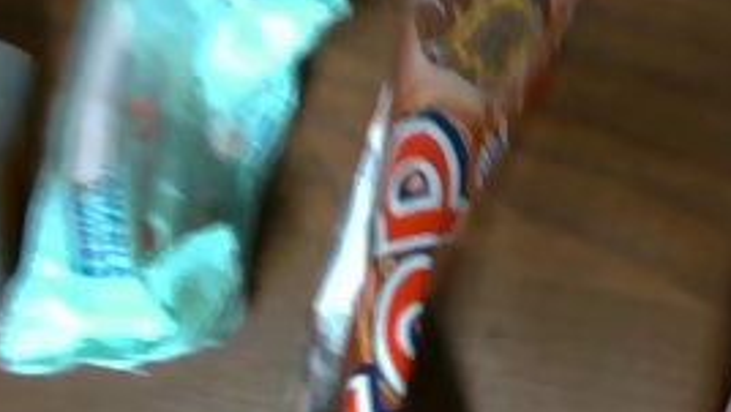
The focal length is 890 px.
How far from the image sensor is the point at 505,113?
0.698ft

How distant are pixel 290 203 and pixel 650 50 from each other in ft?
0.344

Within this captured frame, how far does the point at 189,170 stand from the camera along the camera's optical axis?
0.713 feet

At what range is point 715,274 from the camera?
0.224 metres

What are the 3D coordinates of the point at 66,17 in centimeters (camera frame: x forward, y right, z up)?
(26.1, -7.8, 4.9)

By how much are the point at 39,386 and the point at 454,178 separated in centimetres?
12.8

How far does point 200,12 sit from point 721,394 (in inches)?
6.24

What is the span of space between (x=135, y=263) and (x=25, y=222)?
0.061 metres

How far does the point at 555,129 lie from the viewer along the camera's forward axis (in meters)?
0.236

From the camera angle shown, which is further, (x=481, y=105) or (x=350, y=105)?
(x=350, y=105)

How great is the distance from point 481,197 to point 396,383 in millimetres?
68

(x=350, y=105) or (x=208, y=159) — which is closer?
(x=208, y=159)

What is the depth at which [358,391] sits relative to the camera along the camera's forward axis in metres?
0.186

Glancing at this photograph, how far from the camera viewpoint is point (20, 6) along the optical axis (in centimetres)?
26.3

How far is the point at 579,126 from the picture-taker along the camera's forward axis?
235 mm

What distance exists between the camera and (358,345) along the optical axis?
0.193m

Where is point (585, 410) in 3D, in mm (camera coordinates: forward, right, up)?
(224, 58, -54)

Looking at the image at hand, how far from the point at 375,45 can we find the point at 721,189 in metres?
0.101

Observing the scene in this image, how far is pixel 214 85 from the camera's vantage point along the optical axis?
219 millimetres

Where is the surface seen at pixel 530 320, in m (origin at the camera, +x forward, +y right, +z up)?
(0.230, 0.044, -0.030)
